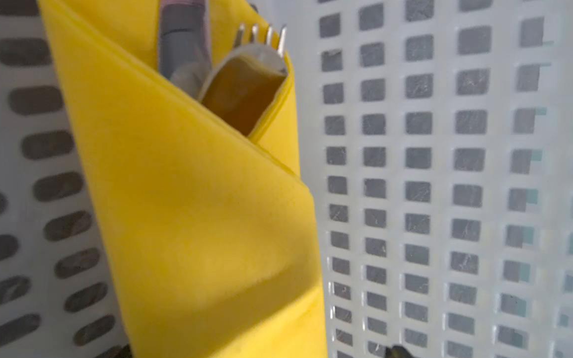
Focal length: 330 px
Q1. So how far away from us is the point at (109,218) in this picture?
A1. The scene depth at the point at (109,218) is 7.0cm.

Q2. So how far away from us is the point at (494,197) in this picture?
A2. The scene depth at the point at (494,197) is 10.2cm.

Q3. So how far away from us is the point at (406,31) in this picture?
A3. The scene depth at the point at (406,31) is 10.6cm.

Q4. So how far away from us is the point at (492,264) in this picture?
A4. The scene depth at the point at (492,264) is 10.4cm.

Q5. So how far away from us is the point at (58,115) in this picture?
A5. The scene depth at the point at (58,115) is 7.3cm.

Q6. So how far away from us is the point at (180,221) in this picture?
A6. The scene depth at the point at (180,221) is 7.4cm.

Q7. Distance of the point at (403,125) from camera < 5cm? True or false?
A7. false

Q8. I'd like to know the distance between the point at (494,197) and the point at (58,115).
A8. A straight line from the point at (494,197) to the point at (58,115) would be 11.8cm long.

